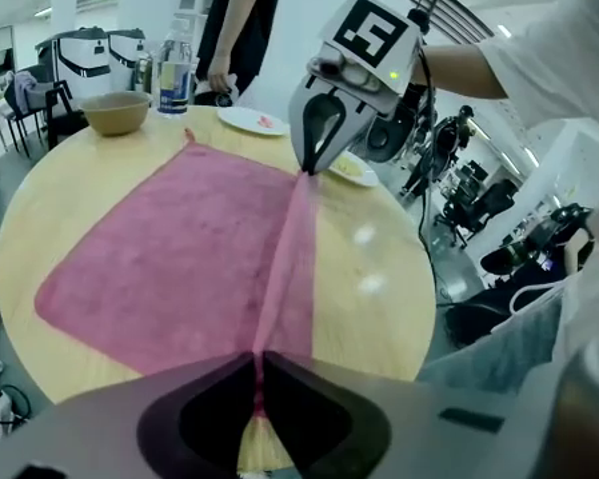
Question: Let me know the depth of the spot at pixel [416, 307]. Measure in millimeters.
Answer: Approx. 216 millimeters

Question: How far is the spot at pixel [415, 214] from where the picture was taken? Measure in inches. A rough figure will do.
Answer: Approx. 102 inches

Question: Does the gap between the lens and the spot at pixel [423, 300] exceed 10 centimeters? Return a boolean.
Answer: True

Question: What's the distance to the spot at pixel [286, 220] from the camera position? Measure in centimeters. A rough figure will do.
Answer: Approx. 21 centimeters

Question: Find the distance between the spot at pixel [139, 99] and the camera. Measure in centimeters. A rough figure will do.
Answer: Approx. 23 centimeters

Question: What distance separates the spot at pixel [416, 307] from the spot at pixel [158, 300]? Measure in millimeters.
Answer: Approx. 255 millimeters

